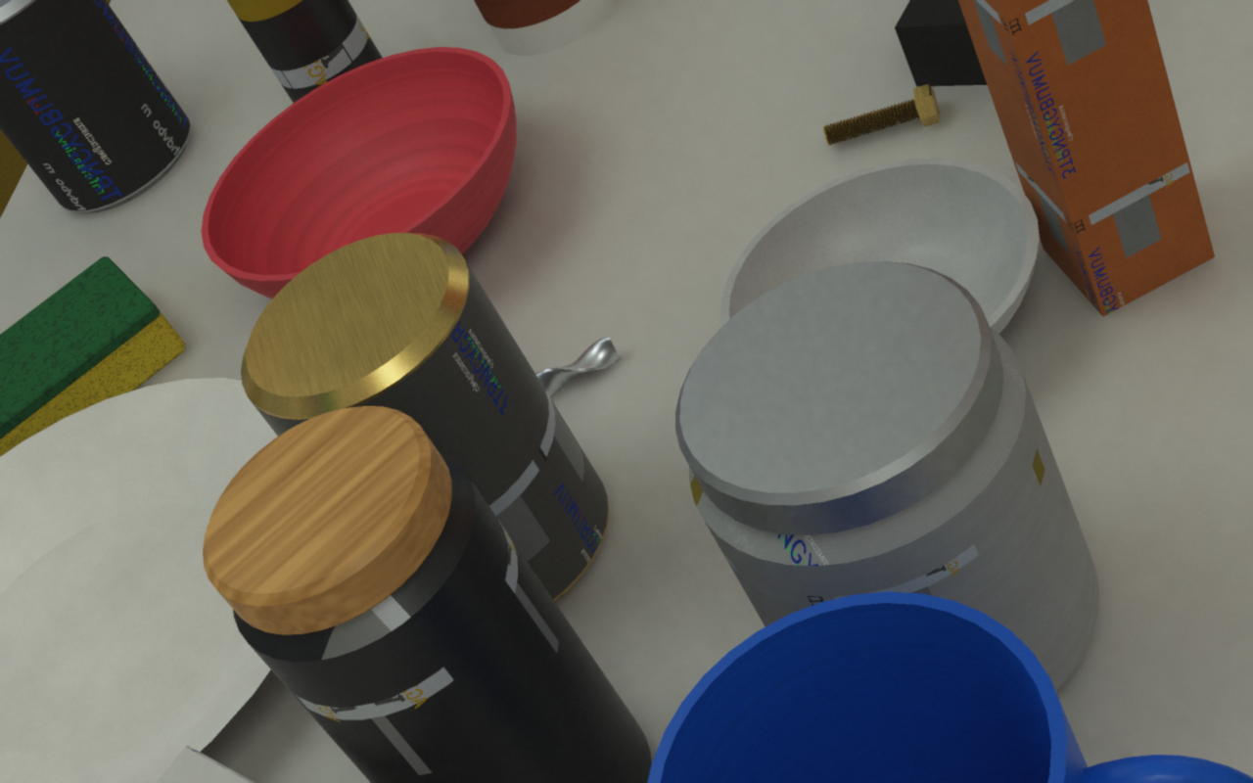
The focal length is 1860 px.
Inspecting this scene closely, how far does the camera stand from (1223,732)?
0.456 metres

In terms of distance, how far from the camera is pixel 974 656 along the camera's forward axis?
15.63 inches

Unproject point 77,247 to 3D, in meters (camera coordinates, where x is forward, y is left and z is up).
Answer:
(0.864, 0.255, 0.067)

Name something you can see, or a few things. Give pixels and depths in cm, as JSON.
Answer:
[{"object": "bolt", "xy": [887, 116], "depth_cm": 67.0}, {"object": "jar", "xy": [884, 457], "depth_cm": 41.9}]

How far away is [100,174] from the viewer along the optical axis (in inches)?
33.81

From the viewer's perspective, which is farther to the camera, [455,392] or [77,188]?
[77,188]

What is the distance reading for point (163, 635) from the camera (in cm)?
63.7

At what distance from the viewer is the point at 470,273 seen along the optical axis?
53.4 cm

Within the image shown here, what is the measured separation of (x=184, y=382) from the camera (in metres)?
0.707

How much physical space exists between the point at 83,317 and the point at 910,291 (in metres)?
0.425

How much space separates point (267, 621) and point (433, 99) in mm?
388

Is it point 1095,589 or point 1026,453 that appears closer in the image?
point 1026,453

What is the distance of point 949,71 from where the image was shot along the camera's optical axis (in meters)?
0.677

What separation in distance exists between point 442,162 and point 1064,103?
12.69 inches

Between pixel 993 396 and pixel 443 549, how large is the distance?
132 mm

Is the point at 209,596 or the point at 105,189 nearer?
the point at 209,596

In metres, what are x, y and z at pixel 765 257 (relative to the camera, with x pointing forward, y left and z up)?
(0.617, -0.046, 0.044)

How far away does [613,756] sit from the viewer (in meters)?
0.489
